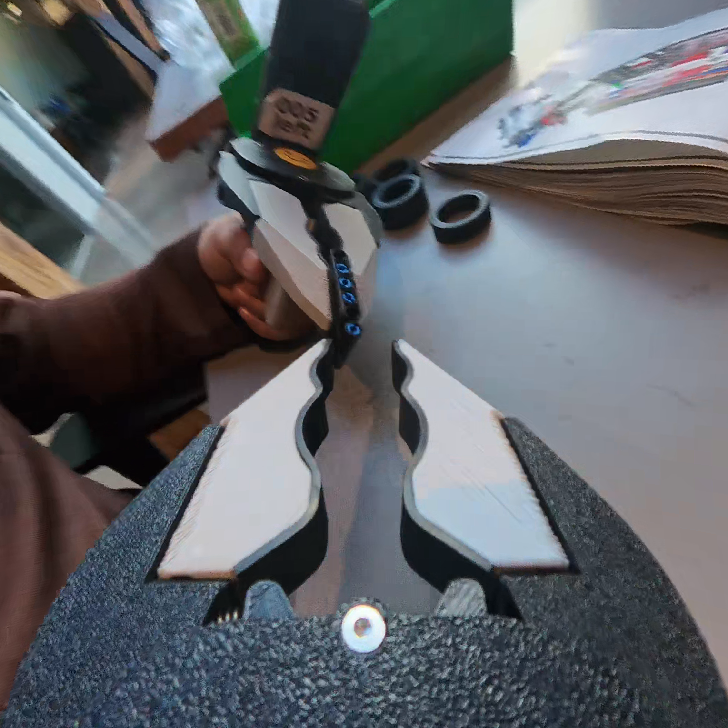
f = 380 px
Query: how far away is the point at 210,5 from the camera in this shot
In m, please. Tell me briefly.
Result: It's 0.577 metres away.
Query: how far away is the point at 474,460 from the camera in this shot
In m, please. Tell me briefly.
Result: It's 0.083 metres away.
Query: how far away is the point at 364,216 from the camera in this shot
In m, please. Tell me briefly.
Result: It's 0.231 metres away.
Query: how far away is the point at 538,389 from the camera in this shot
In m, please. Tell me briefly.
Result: It's 0.190 metres away.
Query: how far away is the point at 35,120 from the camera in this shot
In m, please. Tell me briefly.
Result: It's 4.331 metres away.
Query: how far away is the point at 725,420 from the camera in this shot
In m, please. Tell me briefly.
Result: It's 0.149 metres away.
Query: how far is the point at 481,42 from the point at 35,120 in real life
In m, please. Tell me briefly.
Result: approx 5.825 metres
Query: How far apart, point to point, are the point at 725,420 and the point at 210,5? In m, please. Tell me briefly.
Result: approx 0.766 metres
